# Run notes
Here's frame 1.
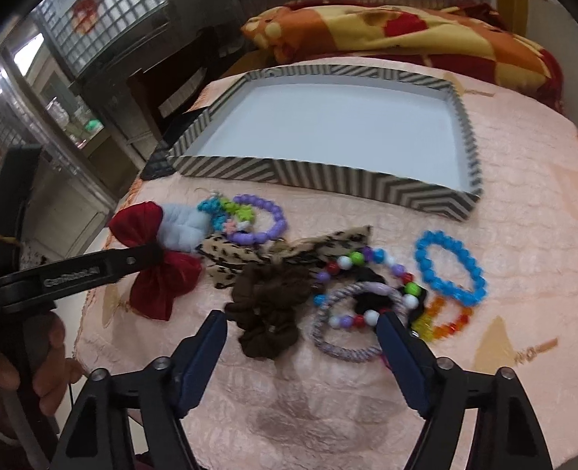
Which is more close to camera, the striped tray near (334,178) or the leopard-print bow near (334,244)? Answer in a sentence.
From the camera's viewpoint, the closer of the striped tray near (334,178) and the leopard-print bow near (334,244) is the leopard-print bow.
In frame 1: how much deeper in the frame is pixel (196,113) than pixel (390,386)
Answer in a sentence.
Compared with pixel (390,386), pixel (196,113) is farther from the lens by 9.0 inches.
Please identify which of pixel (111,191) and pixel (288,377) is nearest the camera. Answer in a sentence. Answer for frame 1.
Of pixel (111,191) and pixel (288,377), nearest the camera position is pixel (288,377).
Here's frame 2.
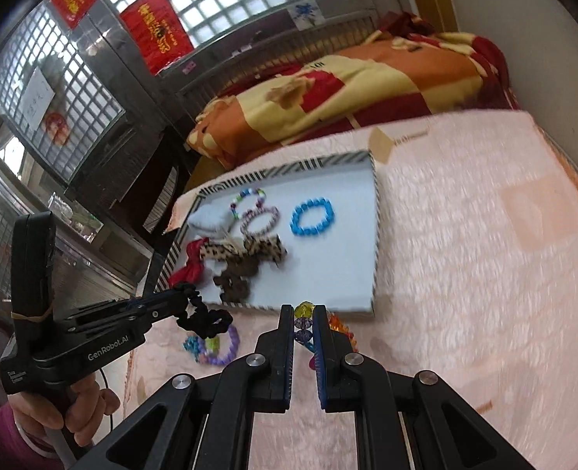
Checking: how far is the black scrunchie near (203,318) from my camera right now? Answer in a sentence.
The range from the camera to the black scrunchie near (203,318) is 7.5 inches.
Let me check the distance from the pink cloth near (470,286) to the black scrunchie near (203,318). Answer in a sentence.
Measured point to point, the pink cloth near (470,286) and the black scrunchie near (203,318) are 10.1 inches apart.
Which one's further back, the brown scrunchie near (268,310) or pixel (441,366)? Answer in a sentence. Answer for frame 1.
Of the brown scrunchie near (268,310) and pixel (441,366), the one farther from the camera is the brown scrunchie near (268,310).
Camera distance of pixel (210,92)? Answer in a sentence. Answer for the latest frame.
The photo places pixel (210,92) at a depth of 24.2 inches.
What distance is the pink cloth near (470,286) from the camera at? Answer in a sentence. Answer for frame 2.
The pink cloth near (470,286) is at a depth of 7.3 inches.
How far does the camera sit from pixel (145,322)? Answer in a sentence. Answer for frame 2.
Seen from the camera, pixel (145,322) lies at a depth of 5.7 inches.
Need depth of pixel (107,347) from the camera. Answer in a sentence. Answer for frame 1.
The distance from the camera to pixel (107,347) is 7.3 inches.
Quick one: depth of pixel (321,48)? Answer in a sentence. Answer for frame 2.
The z-distance from the camera to pixel (321,48) is 20.0 inches.
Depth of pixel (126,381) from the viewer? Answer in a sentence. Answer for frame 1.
The camera sees pixel (126,381) at a depth of 2.3 inches.
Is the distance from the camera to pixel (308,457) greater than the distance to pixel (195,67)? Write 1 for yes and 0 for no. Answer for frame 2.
0
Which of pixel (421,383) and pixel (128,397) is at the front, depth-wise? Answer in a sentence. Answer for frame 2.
Of pixel (421,383) and pixel (128,397), nearest the camera position is pixel (421,383).
